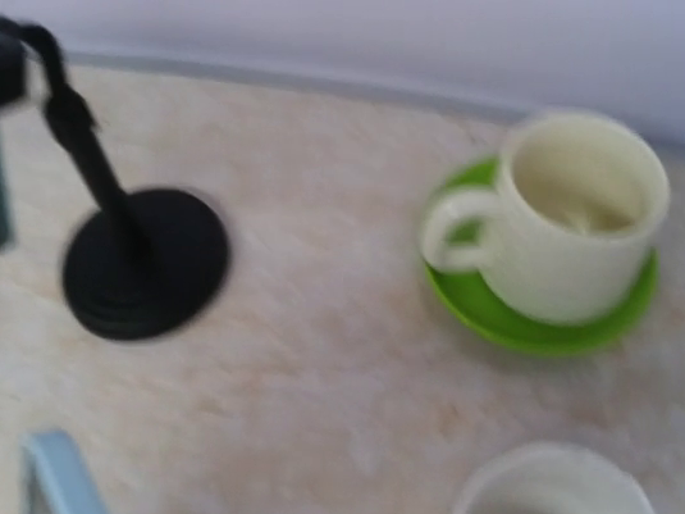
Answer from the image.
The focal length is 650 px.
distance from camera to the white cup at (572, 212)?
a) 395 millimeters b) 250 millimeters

a

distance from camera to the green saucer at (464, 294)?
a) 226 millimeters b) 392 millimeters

b

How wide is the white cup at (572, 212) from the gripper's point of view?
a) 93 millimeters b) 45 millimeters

a

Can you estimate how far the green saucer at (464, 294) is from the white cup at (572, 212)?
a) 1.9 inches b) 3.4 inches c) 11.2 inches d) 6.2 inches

b

